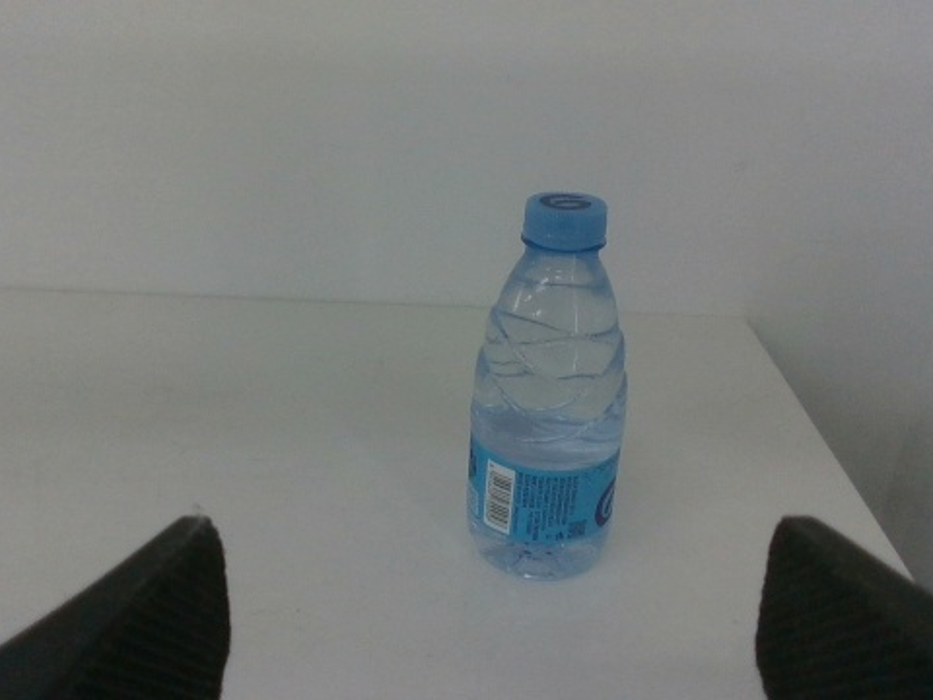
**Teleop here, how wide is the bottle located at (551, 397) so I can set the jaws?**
63 mm.

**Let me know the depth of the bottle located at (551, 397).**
349 mm.

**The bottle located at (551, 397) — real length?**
164 mm.

